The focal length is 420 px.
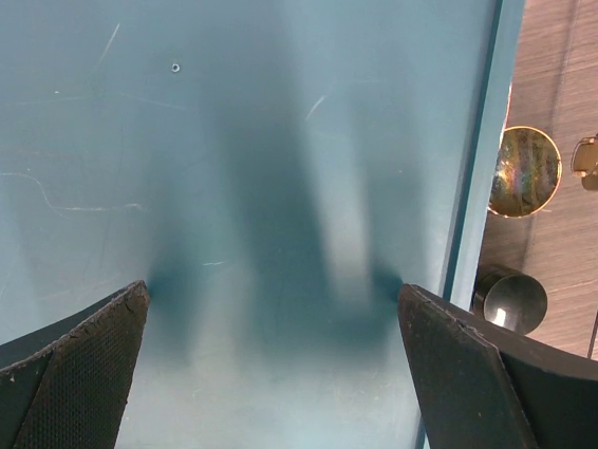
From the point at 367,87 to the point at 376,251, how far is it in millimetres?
55

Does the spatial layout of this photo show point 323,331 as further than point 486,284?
No

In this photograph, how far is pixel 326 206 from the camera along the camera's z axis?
5.58 inches

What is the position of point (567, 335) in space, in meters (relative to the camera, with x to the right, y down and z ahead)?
(0.211, 0.087, 0.326)

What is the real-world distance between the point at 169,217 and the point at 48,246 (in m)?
0.04

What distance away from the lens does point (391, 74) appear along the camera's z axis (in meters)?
0.13

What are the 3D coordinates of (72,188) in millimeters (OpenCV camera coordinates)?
(-76, -12, 136)

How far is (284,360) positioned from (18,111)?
123 millimetres

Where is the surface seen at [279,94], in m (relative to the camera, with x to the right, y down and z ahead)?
(-0.006, -0.042, 0.134)

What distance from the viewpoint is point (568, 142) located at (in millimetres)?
308

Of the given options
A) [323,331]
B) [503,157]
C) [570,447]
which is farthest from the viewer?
[503,157]

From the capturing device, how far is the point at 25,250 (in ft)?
0.46

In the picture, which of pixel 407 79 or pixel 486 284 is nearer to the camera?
pixel 407 79

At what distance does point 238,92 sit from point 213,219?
4.2 centimetres

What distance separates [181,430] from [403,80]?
0.15 metres

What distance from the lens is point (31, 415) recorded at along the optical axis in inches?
2.92

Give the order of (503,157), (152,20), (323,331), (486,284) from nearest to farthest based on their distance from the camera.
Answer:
(152,20)
(323,331)
(503,157)
(486,284)

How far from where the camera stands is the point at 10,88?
0.13 meters

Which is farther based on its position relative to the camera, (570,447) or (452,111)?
(452,111)

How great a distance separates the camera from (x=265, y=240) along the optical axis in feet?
0.47

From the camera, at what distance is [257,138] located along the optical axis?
0.14 m

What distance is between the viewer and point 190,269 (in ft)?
0.47
